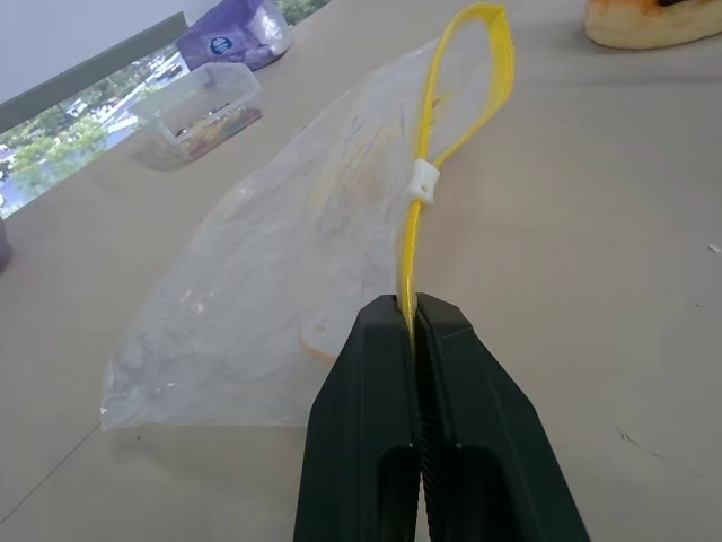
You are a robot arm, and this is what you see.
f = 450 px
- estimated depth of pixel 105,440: 6.7 inches
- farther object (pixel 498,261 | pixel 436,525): pixel 498,261
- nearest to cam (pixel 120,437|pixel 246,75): pixel 120,437
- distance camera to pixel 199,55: 19.0 inches
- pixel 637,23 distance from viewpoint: 9.7 inches
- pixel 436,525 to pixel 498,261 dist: 4.8 inches
